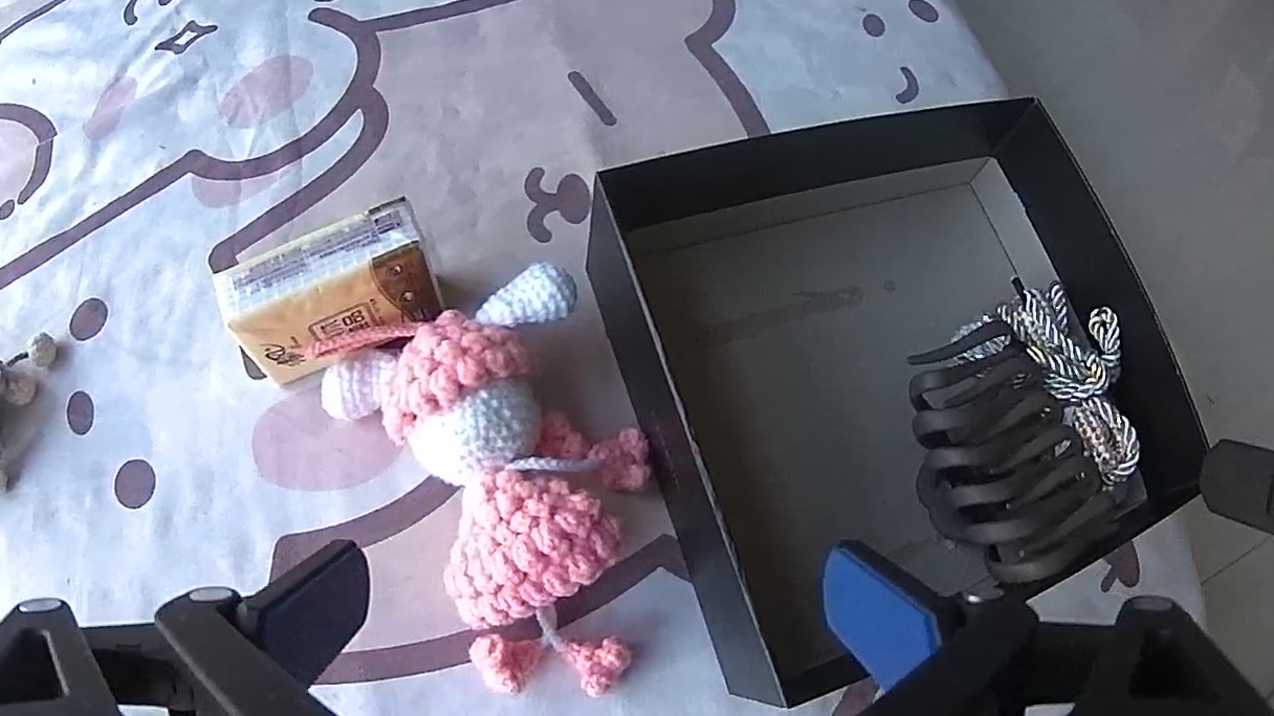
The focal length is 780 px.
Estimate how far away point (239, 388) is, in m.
0.290
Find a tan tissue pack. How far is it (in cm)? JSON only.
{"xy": [363, 270], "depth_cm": 25.2}
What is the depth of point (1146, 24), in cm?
67.1
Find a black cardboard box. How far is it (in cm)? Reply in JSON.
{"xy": [769, 280], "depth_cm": 31.5}
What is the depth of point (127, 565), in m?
0.264
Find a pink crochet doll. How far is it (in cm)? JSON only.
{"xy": [455, 398], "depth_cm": 24.2}
